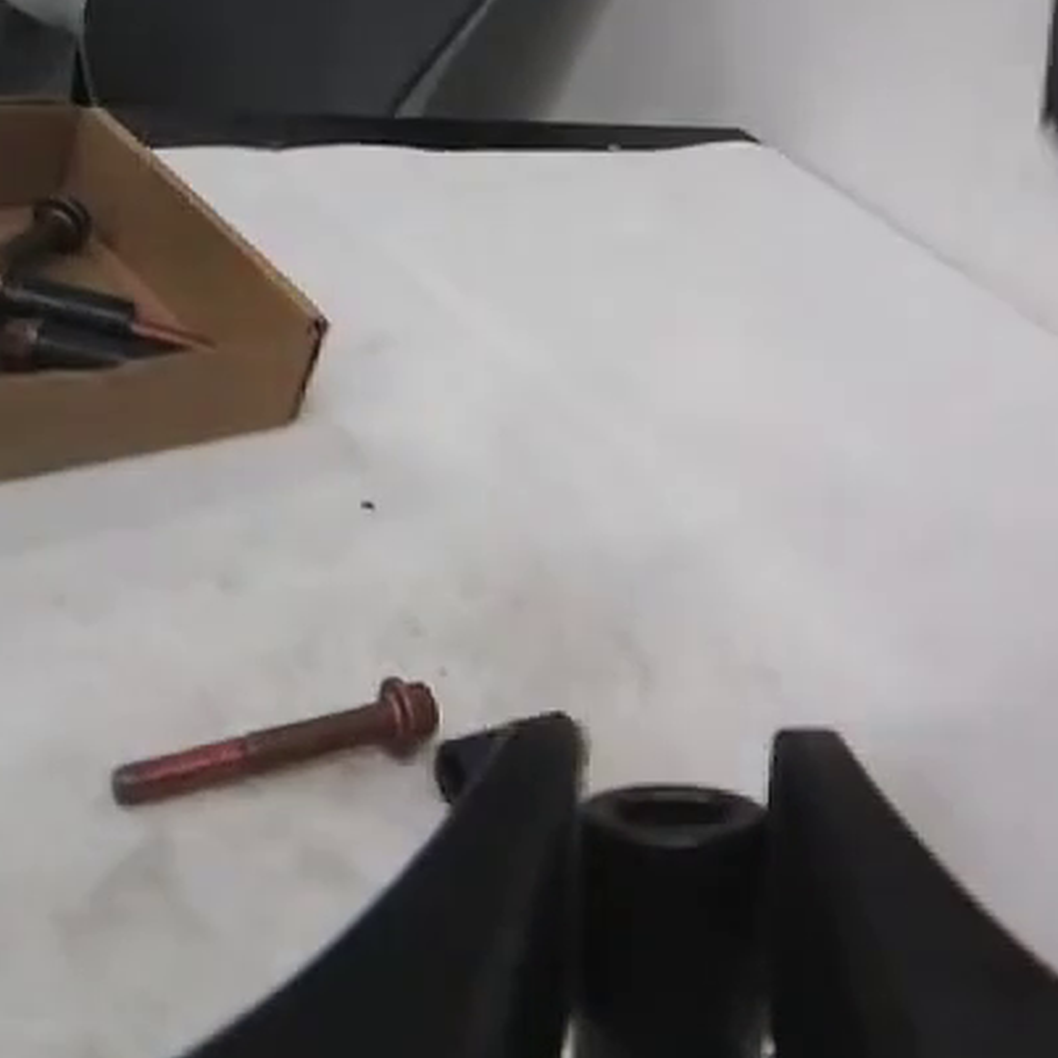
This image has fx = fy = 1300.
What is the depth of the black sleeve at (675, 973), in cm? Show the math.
Physical span ≈ 1.5 cm
Endpoints: (579, 970), (763, 976)
Span in pixels = √((763 − 579)² + (976 − 970)²) = 184 px
Distance from the camera = focal length × physical span ÷ span in pixels = 1300 × 1.5 ÷ 184 = 10.6 cm
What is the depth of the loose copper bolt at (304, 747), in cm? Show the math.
Physical span ≈ 7.2 cm
Endpoints: (130, 804), (435, 706)
Span in pixels = √((435 − 130)² + (804 − 706)²) = 320 px
Distance from the camera = focal length × physical span ÷ span in pixels = 1300 × 7.2 ÷ 320 = 29.2 cm
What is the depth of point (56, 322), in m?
0.404
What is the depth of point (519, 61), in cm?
107.5
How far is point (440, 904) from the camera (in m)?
0.084
